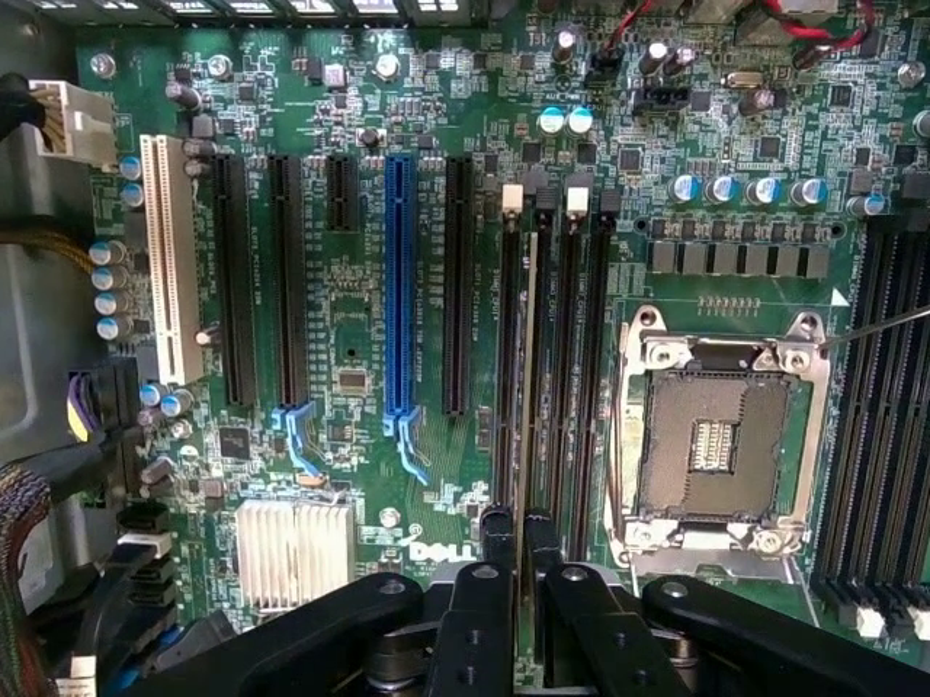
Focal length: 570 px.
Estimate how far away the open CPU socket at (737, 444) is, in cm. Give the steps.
Real size: about 7.8 cm
Opposite edges: (611, 435), (820, 450)
Size in the image = sqrt((820 - 611)^2 + (450 - 435)^2) = 210 px
Distance = focal length * real size / size in the image = 570 * 7.8 / 210 = 21.2 cm
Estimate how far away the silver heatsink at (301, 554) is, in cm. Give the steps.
Real size: about 4.5 cm
Opposite edges: (237, 554), (355, 554)
Size in the image = 355 - 237 = 118 px
Distance = focal length * real size / size in the image = 570 * 4.5 / 118 = 21.7 cm
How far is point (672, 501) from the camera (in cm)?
21.4
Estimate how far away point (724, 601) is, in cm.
9.6
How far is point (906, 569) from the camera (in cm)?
21.1
